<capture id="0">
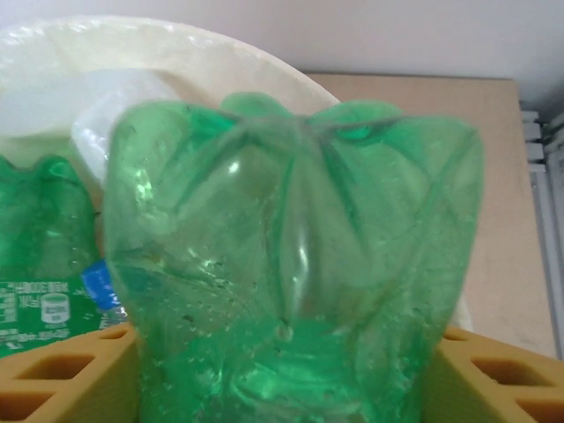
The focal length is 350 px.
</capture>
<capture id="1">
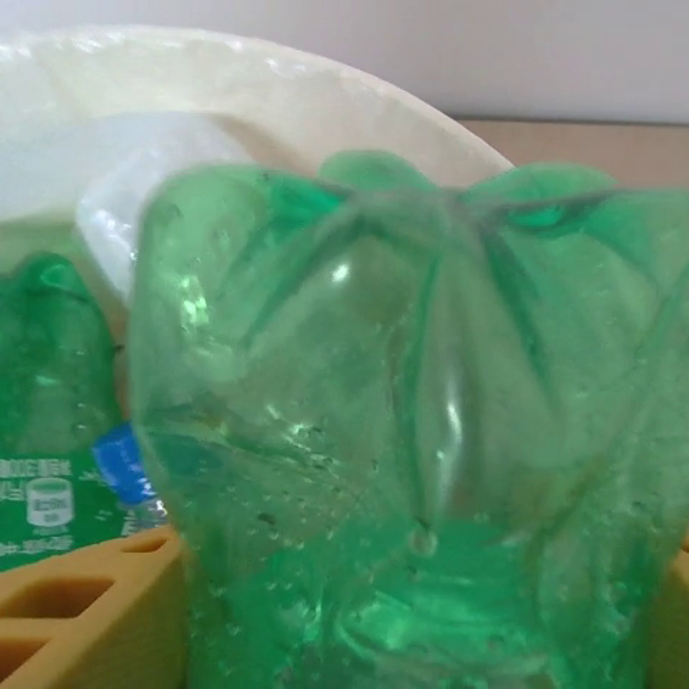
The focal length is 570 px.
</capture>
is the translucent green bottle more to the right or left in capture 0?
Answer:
left
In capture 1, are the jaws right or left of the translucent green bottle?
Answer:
right
